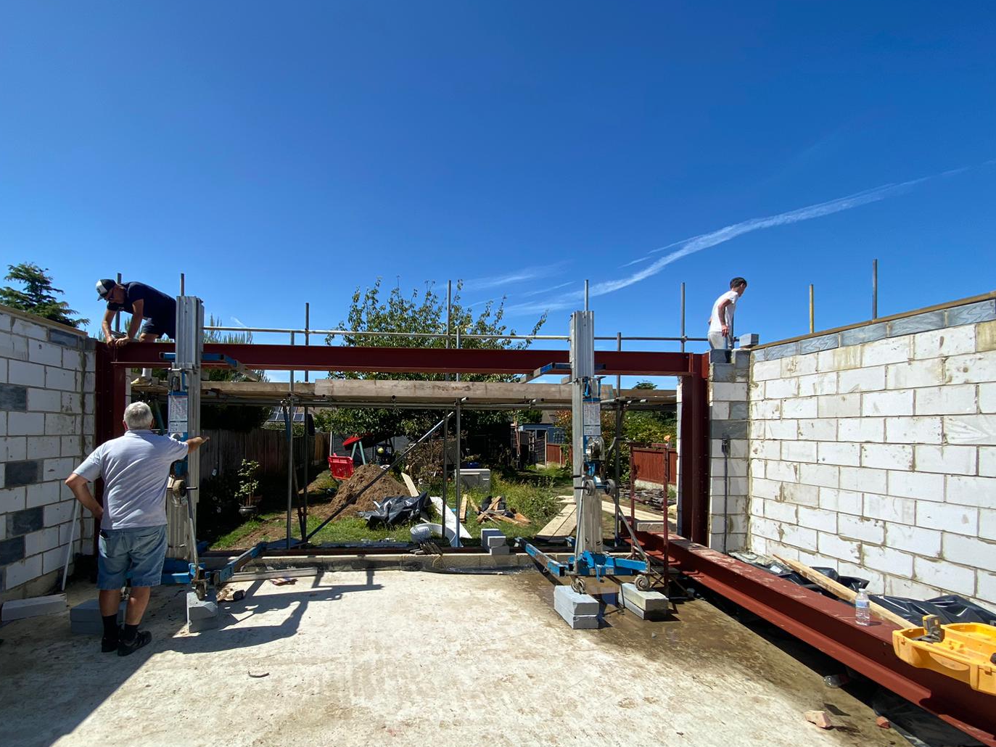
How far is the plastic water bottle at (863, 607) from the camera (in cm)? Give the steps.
Endpoints: (862, 588), (863, 625)
Physical size ~ 25.6 cm
Size in pixels = sqrt((863 - 862)**2 + (625 - 588)**2) = 37 px
Focal length ~ 500 px
Distance from the camera = focal length * physical size / size in pixels = 500 * 25.6 / 37 = 345.9 cm
